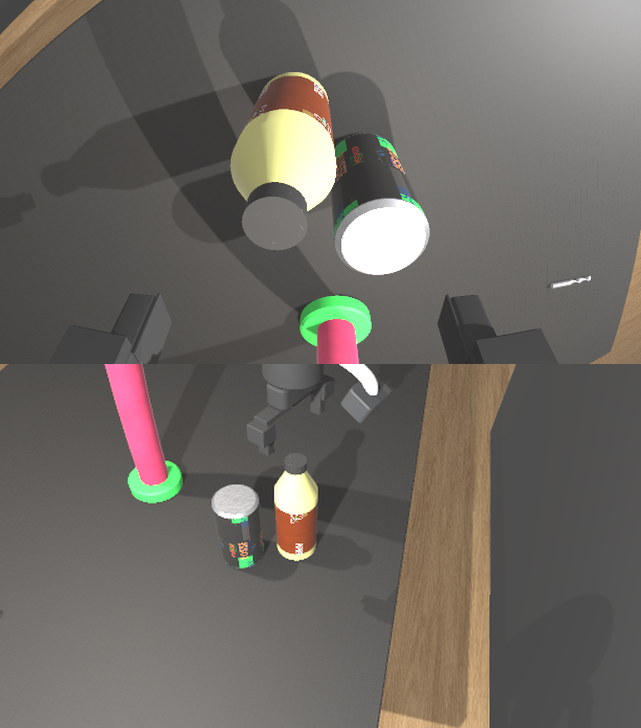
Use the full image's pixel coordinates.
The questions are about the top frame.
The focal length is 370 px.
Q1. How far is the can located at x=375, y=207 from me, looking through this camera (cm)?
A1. ~23.2 cm

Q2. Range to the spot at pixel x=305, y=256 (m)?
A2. ~0.407 m

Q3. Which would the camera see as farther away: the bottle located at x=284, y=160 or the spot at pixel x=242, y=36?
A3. The spot at pixel x=242, y=36

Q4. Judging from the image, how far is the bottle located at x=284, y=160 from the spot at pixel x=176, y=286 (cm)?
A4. ~32.9 cm

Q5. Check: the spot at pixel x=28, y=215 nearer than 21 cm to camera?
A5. Nope

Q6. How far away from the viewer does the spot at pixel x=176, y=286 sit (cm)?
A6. ~43.1 cm

